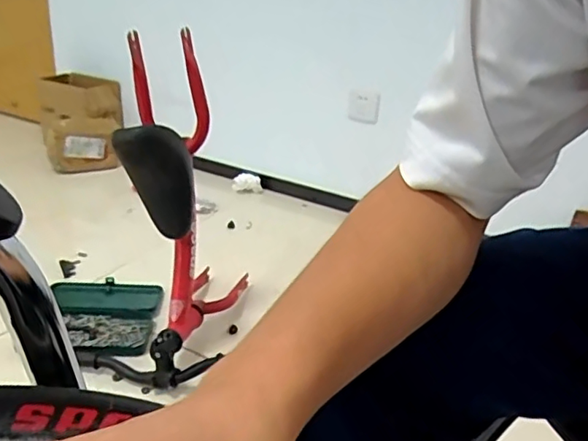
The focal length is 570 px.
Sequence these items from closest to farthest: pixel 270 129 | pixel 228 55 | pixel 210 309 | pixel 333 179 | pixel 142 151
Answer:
pixel 142 151 < pixel 210 309 < pixel 228 55 < pixel 270 129 < pixel 333 179

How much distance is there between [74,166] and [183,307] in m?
1.03

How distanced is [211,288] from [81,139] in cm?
81.7

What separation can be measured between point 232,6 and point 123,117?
0.91 meters

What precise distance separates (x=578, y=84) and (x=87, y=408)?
31.6 centimetres

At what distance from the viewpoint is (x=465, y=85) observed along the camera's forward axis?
31.5cm

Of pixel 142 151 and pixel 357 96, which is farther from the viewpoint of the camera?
pixel 357 96

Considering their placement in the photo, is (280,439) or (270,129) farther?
(270,129)

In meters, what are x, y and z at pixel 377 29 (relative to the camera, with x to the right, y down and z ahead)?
(0.225, -0.513, 1.540)

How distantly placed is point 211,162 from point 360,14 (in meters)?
0.64

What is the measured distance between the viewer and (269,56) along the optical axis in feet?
4.62

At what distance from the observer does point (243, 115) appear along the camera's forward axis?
146.5 centimetres

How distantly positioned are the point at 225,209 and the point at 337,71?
508 mm

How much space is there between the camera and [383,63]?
159.9cm

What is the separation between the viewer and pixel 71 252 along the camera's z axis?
139.3 cm

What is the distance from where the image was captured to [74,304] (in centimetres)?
122.2

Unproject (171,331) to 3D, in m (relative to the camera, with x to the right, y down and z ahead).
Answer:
(-0.220, 0.198, 1.024)

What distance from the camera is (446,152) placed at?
1.100ft

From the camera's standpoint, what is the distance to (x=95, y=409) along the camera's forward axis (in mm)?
312

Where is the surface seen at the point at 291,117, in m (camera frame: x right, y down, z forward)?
(-0.007, -0.284, 1.574)

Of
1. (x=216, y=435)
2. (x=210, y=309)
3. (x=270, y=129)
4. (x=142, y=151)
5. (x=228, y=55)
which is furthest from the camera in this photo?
(x=270, y=129)

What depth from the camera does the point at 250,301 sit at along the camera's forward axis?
1327 mm

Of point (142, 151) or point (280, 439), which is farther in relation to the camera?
point (142, 151)
